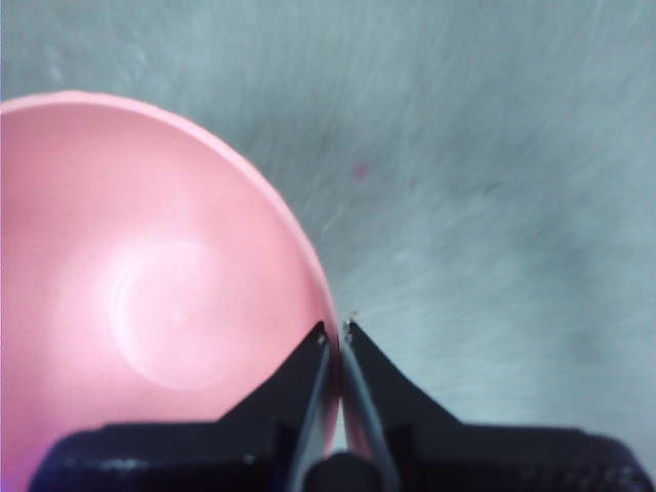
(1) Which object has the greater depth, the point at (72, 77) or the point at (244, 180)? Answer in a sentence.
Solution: The point at (72, 77) is further.
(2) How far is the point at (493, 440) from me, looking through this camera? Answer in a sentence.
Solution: The point at (493, 440) sits about 57 millimetres away.
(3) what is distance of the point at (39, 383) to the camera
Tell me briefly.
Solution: Roughly 175 millimetres.
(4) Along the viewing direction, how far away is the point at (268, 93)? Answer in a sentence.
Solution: The camera is 312 millimetres from the point at (268, 93).
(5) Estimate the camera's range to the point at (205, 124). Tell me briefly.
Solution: Roughly 303 millimetres from the viewpoint.
